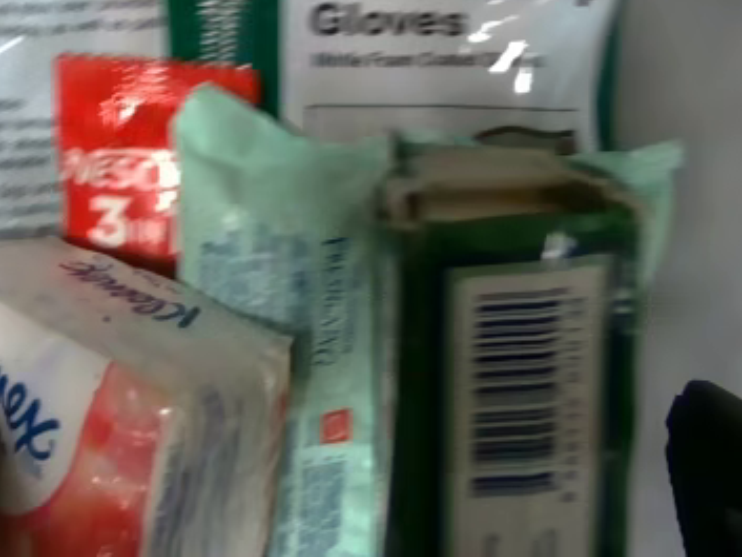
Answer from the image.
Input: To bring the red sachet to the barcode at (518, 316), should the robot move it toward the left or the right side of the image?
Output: right
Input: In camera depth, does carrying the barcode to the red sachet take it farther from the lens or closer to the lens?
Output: farther
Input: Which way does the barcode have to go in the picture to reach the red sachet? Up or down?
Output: up
